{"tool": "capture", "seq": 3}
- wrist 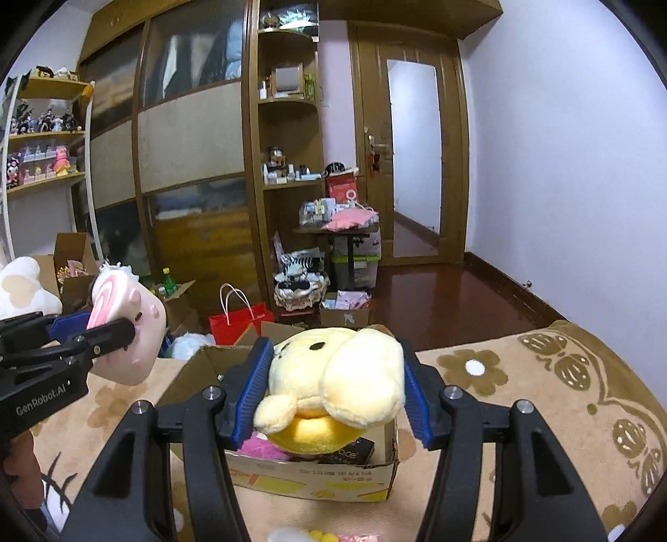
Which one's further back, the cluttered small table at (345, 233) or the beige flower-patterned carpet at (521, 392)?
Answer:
cluttered small table
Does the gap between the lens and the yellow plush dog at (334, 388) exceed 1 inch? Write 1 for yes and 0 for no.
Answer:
1
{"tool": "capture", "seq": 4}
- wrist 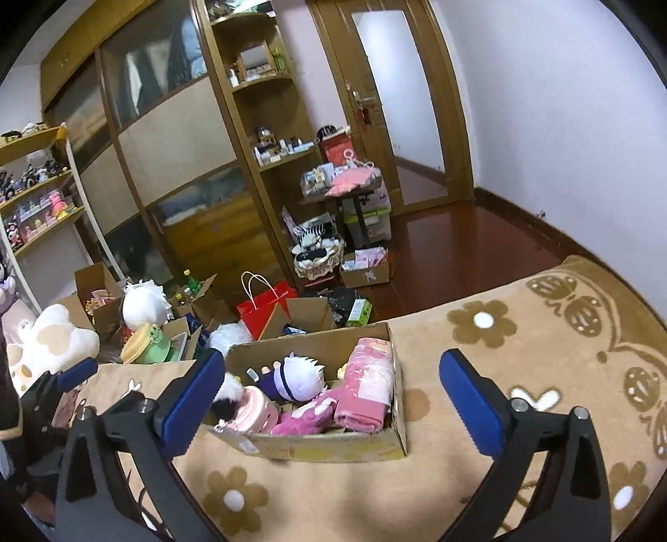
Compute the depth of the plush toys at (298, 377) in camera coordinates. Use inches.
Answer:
12.9
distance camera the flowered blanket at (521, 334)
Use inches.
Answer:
12.6
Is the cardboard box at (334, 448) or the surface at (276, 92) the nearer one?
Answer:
cardboard box at (334, 448)
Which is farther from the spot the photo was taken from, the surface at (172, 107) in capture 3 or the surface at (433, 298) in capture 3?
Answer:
surface at (433, 298) in capture 3
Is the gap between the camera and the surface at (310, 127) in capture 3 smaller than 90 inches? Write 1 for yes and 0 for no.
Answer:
1
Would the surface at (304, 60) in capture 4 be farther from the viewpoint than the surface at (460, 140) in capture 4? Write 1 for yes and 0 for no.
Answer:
0
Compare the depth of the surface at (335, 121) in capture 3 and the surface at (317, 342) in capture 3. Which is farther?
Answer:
surface at (335, 121) in capture 3
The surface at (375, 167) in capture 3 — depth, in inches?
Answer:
66.4
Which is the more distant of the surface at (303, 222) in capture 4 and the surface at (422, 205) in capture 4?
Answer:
surface at (422, 205) in capture 4
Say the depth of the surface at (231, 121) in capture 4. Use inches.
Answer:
38.1
